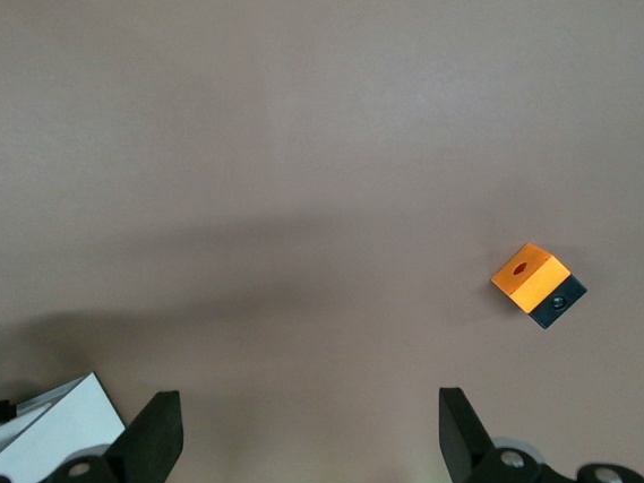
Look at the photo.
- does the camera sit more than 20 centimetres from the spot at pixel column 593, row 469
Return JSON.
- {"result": false}
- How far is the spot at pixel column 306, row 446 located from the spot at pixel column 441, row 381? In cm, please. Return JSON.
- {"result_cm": 23}
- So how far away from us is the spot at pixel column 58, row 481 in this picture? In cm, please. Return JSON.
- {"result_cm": 10}
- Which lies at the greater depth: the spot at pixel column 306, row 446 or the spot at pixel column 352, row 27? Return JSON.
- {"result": "spot at pixel column 306, row 446"}
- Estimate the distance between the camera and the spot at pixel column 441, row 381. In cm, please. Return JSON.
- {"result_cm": 63}
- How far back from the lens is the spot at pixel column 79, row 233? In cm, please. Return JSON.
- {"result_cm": 61}
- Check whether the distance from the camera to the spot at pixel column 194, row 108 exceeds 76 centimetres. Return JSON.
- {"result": false}
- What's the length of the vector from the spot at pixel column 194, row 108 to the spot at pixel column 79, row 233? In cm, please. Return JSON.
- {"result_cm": 24}
